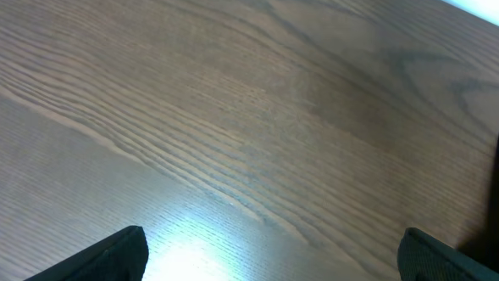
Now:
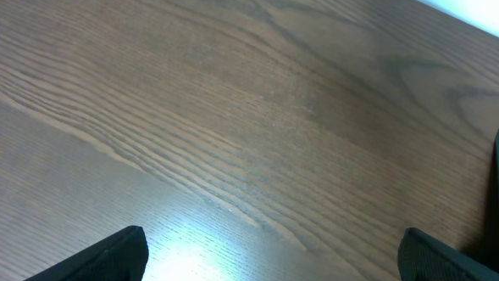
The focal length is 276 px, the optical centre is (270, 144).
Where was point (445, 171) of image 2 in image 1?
[448, 165]
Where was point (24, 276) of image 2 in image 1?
[26, 269]
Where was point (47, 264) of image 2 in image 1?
[49, 257]
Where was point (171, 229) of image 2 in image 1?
[173, 223]
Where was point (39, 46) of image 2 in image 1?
[38, 38]
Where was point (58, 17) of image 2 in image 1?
[57, 9]
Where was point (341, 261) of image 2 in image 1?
[343, 255]
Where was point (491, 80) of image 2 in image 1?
[496, 72]
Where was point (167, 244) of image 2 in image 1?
[169, 238]
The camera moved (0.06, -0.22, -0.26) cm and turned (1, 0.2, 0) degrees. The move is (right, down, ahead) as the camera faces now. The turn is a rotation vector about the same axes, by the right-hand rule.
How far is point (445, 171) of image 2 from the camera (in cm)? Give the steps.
Same point in image 1: (448, 165)
Lens distortion: small
Corrected for the turn = (448, 165) rotated by (-1, -0.2, 0) degrees = (447, 170)
Shift in x = 447 − 445 = 2 px, too small to triangulate
Depth by eye ≈ 33.9 cm
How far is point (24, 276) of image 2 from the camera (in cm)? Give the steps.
Same point in image 1: (26, 269)
Lens distortion: small
Corrected for the turn = (26, 269) rotated by (-1, -0.2, 0) degrees = (22, 275)
Shift in x = 22 − 24 = -2 px, too small to triangulate
Depth by eye ≈ 32.1 cm
